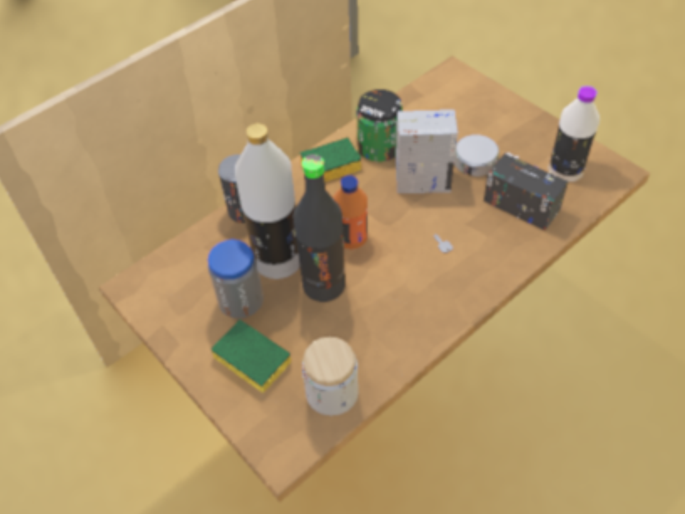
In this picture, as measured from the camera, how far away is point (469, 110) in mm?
1566

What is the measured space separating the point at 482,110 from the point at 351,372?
2.374ft

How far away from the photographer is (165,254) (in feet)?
4.463

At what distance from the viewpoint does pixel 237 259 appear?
1.188 metres

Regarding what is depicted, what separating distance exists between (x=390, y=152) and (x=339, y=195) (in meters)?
0.234

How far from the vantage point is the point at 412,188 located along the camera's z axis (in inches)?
55.91

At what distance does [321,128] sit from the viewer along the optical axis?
2.110 metres

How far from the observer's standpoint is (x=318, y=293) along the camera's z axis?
126.5 cm

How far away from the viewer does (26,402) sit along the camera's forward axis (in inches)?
79.52

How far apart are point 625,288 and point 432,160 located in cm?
107.9

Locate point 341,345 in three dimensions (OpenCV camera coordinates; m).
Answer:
(-0.002, 0.129, 1.110)

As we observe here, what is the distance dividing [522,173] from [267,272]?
48.6 centimetres

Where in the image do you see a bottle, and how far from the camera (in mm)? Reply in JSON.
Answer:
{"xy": [267, 204], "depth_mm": 1163}

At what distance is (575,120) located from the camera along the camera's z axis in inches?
52.21

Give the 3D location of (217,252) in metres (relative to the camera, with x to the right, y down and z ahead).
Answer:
(-0.201, -0.007, 1.198)

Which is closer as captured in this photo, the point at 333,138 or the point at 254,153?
the point at 254,153

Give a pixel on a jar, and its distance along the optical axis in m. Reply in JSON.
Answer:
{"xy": [235, 279], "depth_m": 1.184}

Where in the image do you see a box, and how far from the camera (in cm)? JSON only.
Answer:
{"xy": [524, 192], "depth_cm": 132.5}
